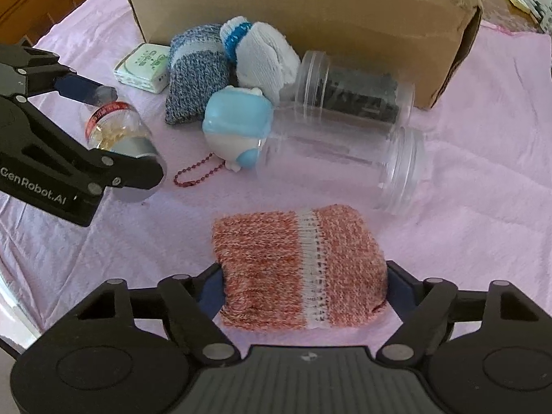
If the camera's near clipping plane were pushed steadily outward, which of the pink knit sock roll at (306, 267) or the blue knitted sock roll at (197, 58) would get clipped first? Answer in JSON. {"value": "the pink knit sock roll"}
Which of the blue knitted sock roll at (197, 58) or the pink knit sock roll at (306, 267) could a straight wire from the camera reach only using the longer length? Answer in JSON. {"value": "the blue knitted sock roll"}
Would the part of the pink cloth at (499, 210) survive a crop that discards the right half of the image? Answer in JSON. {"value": "no"}
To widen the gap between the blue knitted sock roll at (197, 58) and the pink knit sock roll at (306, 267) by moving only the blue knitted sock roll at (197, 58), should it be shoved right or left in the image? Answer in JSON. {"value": "left"}
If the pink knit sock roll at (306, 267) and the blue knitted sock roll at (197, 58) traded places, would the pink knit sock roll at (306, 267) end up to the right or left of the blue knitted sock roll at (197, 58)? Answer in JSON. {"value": "left"}
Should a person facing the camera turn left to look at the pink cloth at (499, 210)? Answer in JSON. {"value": "yes"}
